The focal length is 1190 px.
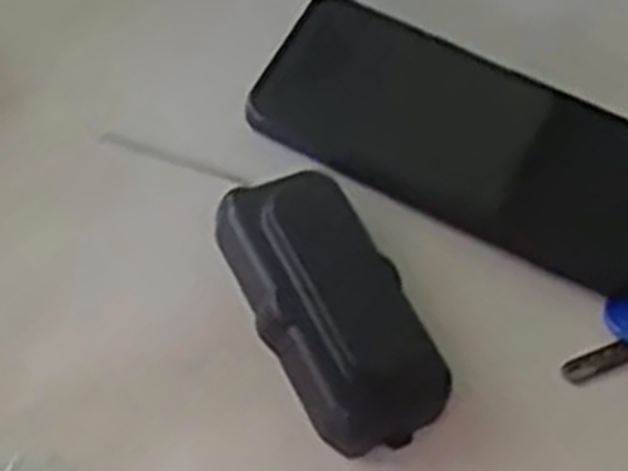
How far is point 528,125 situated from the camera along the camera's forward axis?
50.2 cm

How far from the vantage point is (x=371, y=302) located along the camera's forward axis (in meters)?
0.43

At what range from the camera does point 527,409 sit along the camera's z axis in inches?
17.47

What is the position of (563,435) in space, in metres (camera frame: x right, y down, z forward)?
(0.088, 0.072, 0.442)

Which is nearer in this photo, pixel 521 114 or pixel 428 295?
pixel 428 295

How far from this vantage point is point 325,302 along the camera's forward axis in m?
0.42

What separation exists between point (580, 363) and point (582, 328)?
14 millimetres

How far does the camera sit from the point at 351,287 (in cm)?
43.2

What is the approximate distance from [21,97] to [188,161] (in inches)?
2.89

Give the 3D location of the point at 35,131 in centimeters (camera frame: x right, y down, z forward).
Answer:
(-11.2, -4.2, 47.3)

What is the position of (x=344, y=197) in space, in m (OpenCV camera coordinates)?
(0.011, -0.014, 0.458)

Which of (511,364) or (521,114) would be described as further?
(521,114)

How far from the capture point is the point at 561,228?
503 mm

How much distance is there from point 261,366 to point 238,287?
0.03m

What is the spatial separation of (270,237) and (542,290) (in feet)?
0.36

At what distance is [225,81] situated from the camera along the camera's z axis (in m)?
0.48

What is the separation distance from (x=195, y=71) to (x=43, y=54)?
0.06 m

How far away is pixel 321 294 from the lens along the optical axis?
0.42 meters

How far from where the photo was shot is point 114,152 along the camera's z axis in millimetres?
474

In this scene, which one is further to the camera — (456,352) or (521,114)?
(521,114)

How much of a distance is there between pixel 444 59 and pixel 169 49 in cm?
11.8
